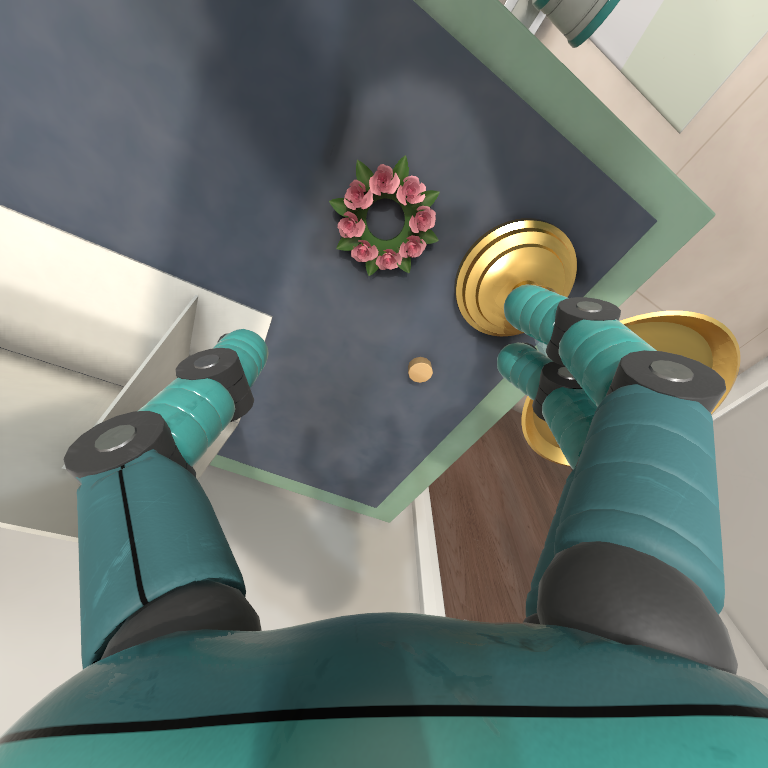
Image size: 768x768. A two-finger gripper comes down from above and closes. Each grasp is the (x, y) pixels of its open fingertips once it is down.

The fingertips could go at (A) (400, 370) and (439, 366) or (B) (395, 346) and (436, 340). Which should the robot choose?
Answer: A

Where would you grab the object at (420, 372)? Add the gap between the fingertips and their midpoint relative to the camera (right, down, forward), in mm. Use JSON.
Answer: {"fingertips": [[400, 370], [439, 364]], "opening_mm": 52, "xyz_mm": [47, -22, 440]}

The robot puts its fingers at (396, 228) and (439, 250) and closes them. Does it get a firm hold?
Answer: Yes

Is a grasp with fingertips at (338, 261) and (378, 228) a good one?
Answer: Yes

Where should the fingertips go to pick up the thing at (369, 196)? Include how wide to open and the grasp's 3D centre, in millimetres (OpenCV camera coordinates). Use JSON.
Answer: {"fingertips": [[327, 222], [375, 220]], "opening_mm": 48, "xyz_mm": [-32, -162, 334]}

